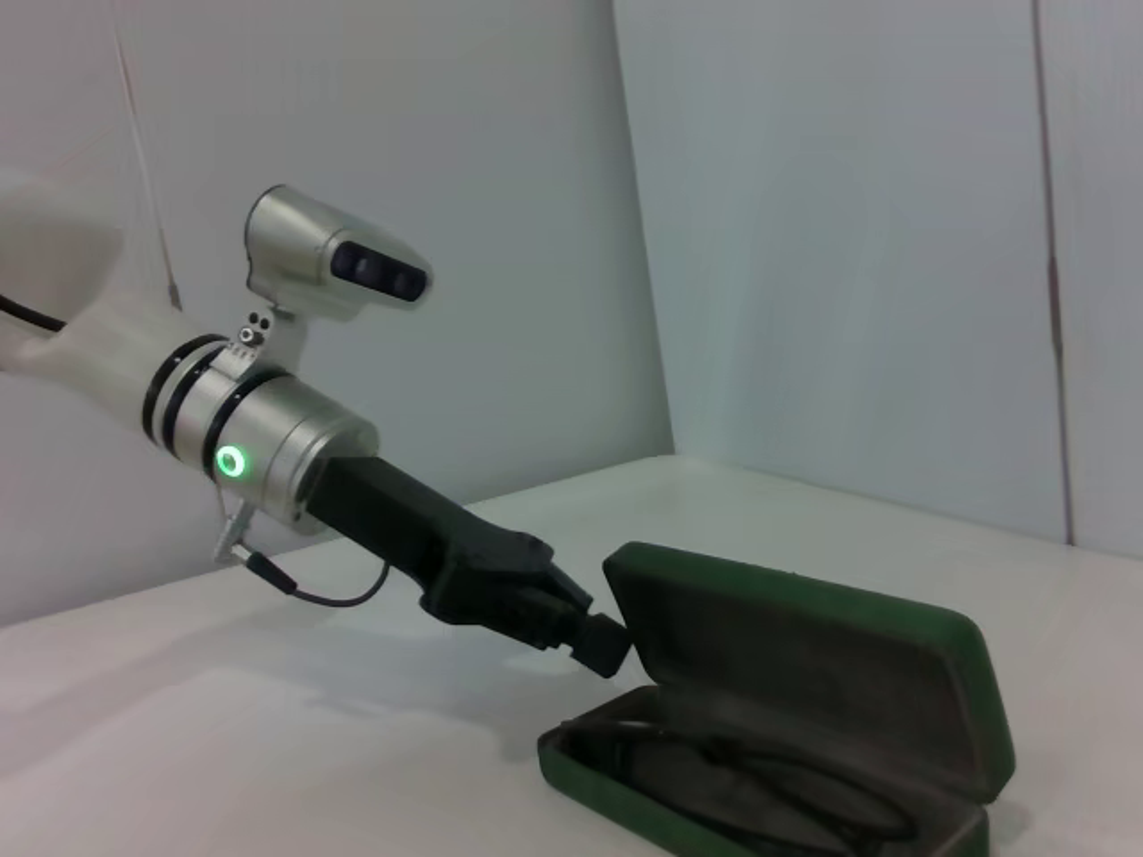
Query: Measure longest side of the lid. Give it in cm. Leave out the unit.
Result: 15.4
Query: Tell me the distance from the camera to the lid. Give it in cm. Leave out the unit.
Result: 37.6
